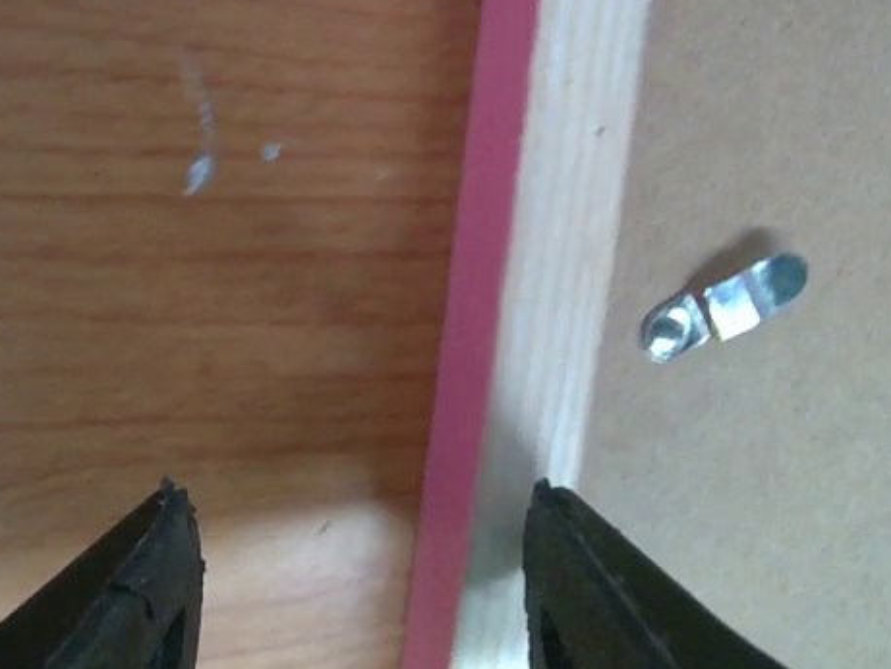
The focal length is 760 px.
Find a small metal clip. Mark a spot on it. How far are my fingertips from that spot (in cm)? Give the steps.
Where the fingertips would meet: pixel (361, 536), depth ≈ 9.5 cm
Small metal clip: pixel (733, 306), depth ≈ 11.3 cm
Forward = object depth − fingertip depth = 11.3 − 9.5 = 1.8 cm
Right of the fingertips ≈ 5.6 cm
Down from the fingertips ≈ -2.8 cm
Total distance = √(forward² + right² + down²) = √(1.8² + 5.6² + (-2.8)²) = 6.5 cm
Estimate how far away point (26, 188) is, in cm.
9.7
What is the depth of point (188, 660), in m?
0.09
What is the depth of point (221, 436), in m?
0.11
